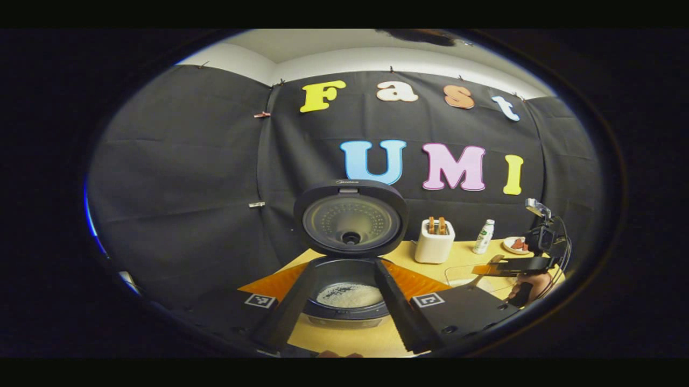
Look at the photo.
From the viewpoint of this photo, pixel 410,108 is 764 millimetres away.
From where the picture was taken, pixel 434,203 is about 785 millimetres away.
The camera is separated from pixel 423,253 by 576 millimetres.
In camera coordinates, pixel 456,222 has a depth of 748 millimetres.
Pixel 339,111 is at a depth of 852 millimetres.
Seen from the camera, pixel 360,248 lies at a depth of 408 millimetres.
